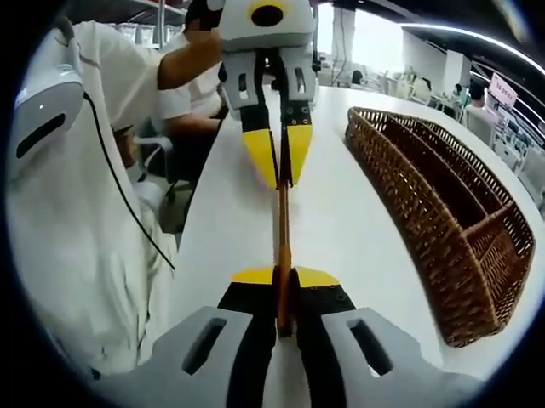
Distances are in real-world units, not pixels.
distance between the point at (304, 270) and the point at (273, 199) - 3.4in
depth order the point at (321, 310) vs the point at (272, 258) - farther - The point at (272, 258)
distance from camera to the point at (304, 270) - 4.0in
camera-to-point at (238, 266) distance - 4.8in
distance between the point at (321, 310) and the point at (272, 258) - 2.6in
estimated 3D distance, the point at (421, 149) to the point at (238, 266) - 10.4in
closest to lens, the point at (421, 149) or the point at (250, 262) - The point at (250, 262)
